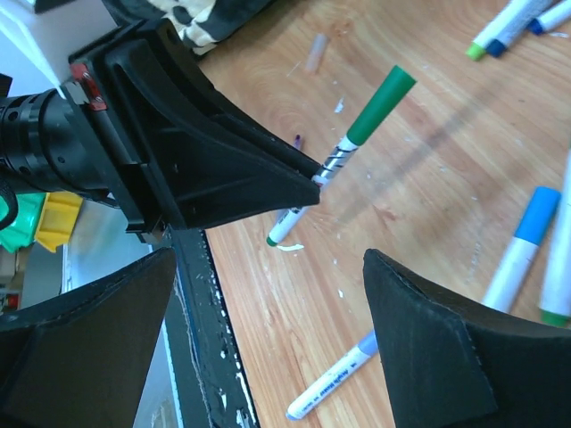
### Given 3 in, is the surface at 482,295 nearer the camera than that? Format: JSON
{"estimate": false}

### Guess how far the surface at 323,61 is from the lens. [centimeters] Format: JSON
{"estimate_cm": 34.6}

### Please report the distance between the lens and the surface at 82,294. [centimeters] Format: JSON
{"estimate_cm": 9.3}

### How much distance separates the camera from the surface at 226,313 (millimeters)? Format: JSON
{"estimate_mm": 379}

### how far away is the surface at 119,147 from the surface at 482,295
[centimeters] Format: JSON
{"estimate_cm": 21.5}

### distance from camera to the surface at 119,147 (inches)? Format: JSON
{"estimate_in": 6.3}

